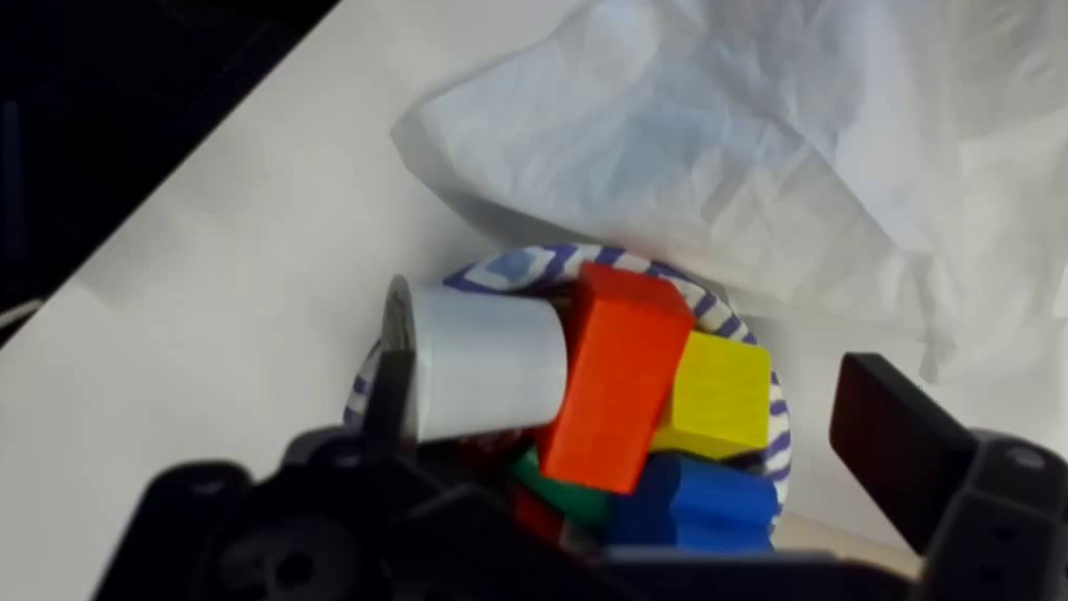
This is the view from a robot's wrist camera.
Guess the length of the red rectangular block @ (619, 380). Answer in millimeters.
Looks like 62mm.
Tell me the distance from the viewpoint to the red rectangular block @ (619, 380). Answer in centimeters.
21.2cm from the camera.
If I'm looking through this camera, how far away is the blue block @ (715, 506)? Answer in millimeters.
223mm, roughly.
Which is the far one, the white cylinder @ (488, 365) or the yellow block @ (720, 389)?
It's the yellow block.
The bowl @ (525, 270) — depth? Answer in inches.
Approximately 8.8in.
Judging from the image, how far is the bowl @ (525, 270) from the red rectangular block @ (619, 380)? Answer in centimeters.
Estimated: 4.1cm.
